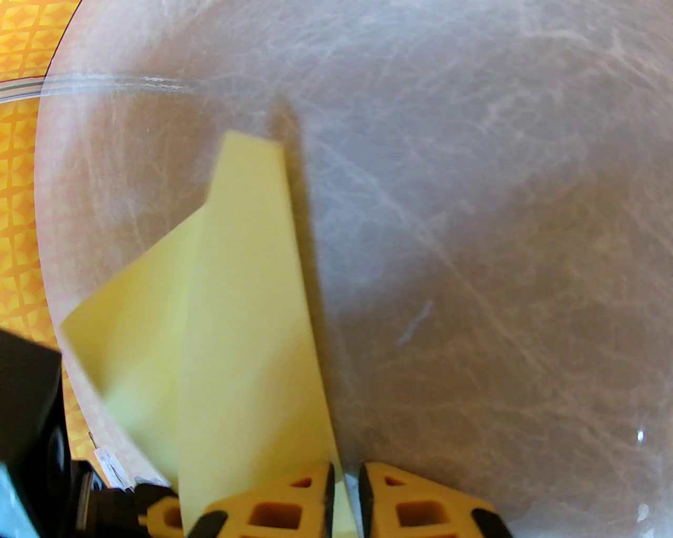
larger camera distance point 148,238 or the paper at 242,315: point 148,238
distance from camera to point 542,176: 4.8 cm
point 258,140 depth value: 7.9 cm
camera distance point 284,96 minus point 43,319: -38.5 cm
